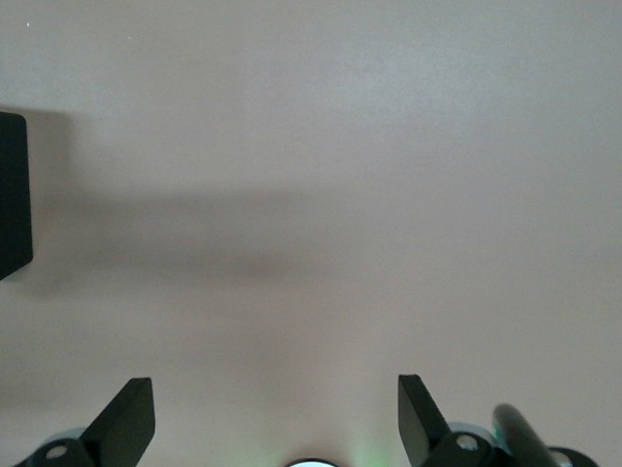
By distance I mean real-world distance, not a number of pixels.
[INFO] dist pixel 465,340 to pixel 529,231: 7 in
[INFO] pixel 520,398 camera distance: 26 in
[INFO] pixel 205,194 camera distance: 24 in
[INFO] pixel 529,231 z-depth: 23 in
